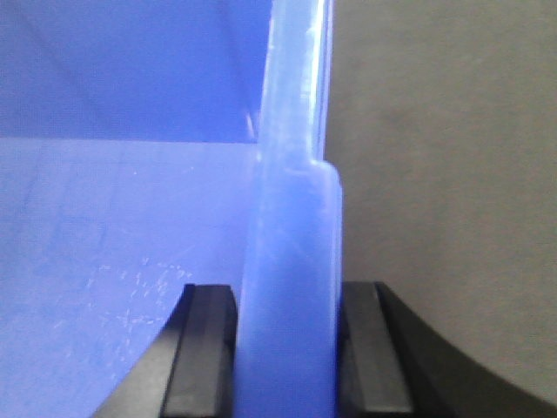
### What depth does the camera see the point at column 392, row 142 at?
Roughly 54.1 centimeters

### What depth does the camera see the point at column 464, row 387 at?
Roughly 6.9 centimeters

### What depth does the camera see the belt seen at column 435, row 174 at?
Roughly 51.4 centimeters

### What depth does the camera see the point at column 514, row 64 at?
Roughly 58.1 centimeters

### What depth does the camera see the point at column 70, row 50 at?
Roughly 23.8 centimeters

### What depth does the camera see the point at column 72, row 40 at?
Roughly 23.2 centimeters

